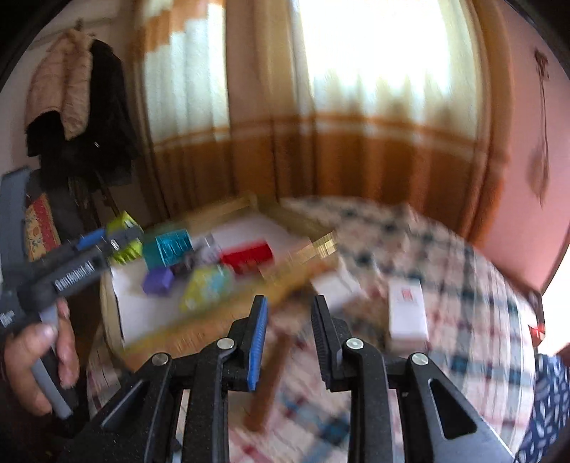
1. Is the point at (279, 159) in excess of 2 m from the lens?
no
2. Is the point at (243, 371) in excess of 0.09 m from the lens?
no
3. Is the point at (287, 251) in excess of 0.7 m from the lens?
no
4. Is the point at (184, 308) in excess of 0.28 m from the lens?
no
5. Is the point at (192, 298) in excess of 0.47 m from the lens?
no
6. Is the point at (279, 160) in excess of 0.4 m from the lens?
yes
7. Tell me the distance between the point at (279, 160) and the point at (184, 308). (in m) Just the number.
0.690
